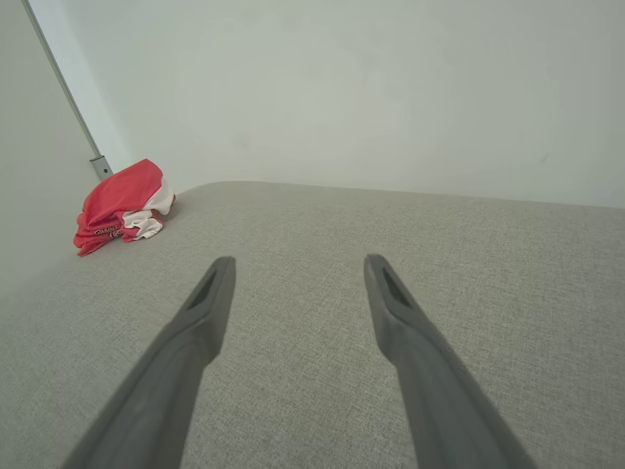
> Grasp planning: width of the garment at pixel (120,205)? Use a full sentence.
The real width of the garment at pixel (120,205) is roughly 6.0 in.
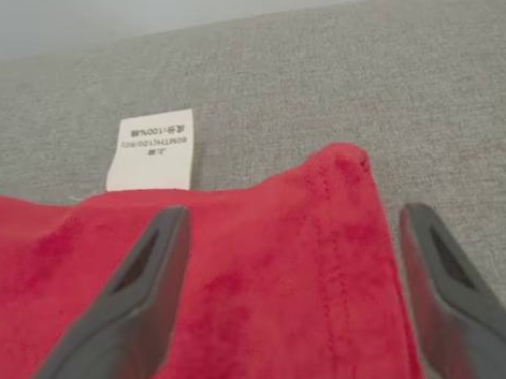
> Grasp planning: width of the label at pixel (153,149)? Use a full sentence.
The real width of the label at pixel (153,149) is roughly 1.1 in.
